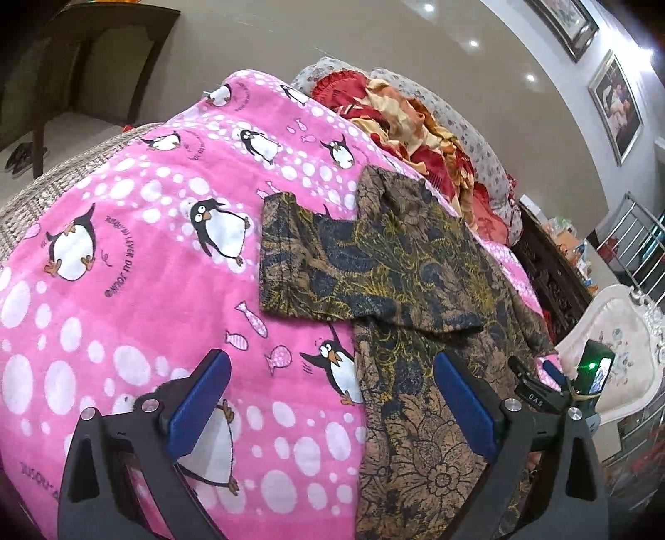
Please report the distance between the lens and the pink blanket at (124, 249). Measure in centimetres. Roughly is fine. I'd say 11 cm.
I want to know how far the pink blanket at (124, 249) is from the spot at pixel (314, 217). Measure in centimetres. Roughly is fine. Just about 17 cm.
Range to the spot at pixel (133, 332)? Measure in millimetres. The spot at pixel (133, 332) sits about 92 mm away.
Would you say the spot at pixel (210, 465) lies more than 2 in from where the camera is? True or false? true
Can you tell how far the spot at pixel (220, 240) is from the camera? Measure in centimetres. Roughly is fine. The depth is 16 cm.
